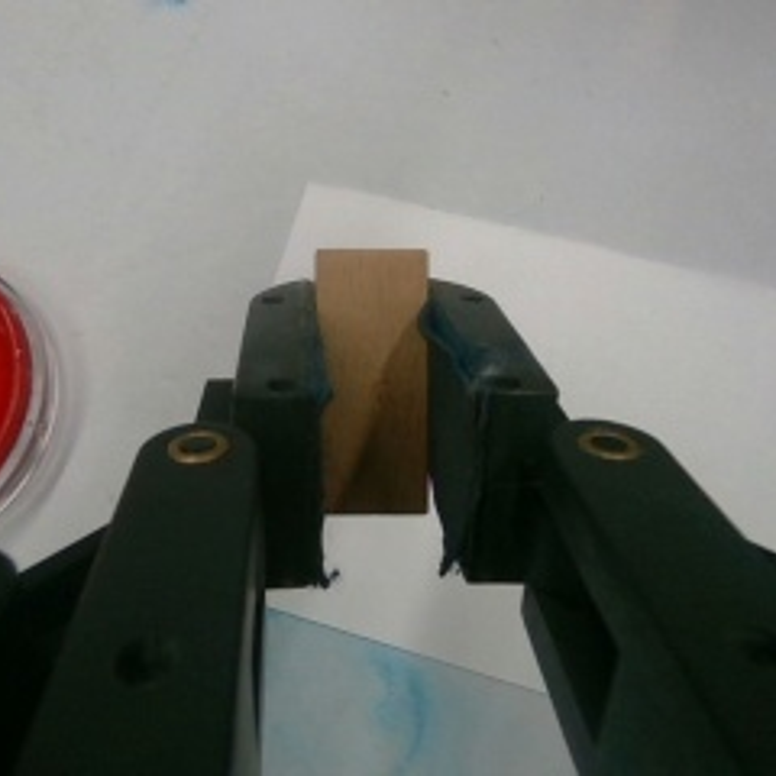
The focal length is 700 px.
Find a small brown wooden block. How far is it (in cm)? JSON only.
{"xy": [370, 282], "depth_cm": 10.0}
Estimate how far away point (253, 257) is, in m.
0.192
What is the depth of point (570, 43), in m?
0.202
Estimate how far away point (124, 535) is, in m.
0.064
